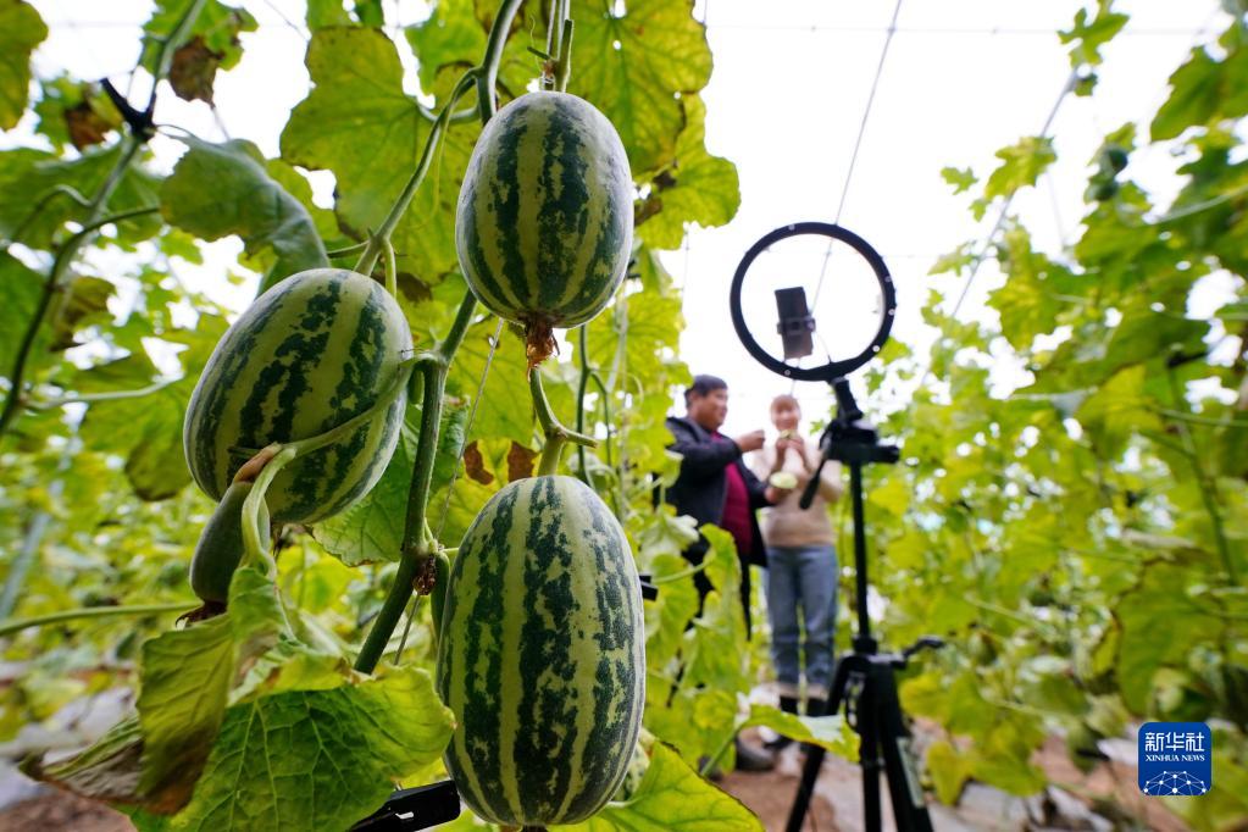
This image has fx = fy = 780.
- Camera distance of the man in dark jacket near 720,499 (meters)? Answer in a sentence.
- In camera coordinates, the man in dark jacket near 720,499 has a depth of 2.885 m.
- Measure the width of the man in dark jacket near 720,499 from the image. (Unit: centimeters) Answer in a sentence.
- The physical width of the man in dark jacket near 720,499 comes out to 43.7 cm.
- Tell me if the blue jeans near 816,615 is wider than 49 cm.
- Nope
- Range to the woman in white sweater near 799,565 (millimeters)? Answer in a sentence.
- From where the picture was taken, the woman in white sweater near 799,565 is about 3439 mm away.
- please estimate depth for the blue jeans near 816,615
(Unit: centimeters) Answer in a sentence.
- Relative to the camera, the blue jeans near 816,615 sits at a depth of 335.5 cm.
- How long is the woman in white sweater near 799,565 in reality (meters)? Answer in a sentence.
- The estimate for the length of the woman in white sweater near 799,565 is 1.493 m.
